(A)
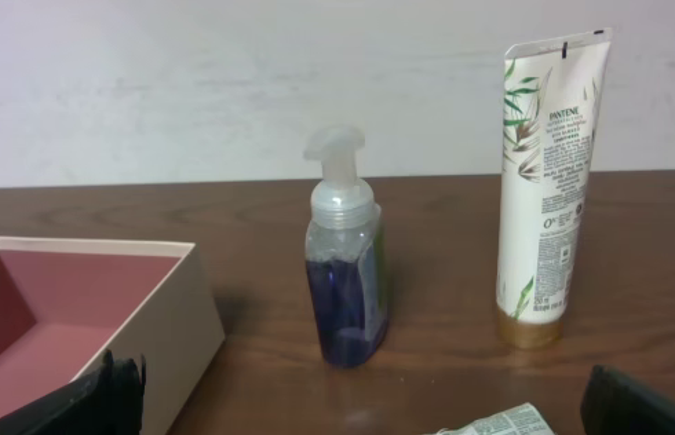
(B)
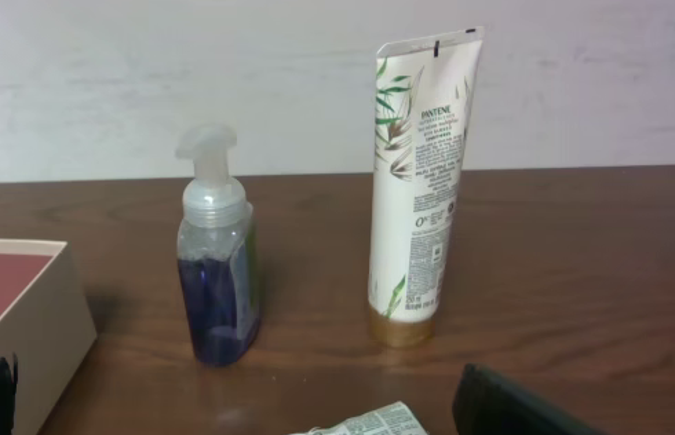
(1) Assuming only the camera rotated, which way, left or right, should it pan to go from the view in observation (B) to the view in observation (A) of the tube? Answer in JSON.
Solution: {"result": "left"}
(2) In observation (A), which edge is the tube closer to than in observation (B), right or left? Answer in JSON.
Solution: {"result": "right"}
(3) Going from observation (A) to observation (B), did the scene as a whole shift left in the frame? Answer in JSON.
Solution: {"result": "yes"}
